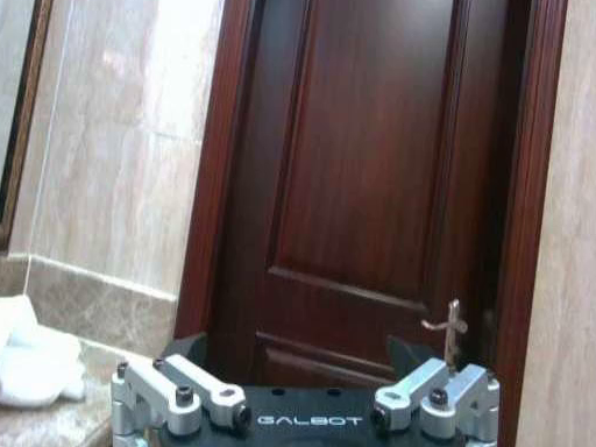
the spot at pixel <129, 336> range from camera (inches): 35
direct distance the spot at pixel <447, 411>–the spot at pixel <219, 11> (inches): 39
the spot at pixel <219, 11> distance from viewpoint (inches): 38
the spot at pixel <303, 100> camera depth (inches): 41
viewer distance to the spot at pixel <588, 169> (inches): 38
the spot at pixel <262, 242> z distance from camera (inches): 41
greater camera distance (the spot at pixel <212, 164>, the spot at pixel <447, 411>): spot at pixel <212, 164>
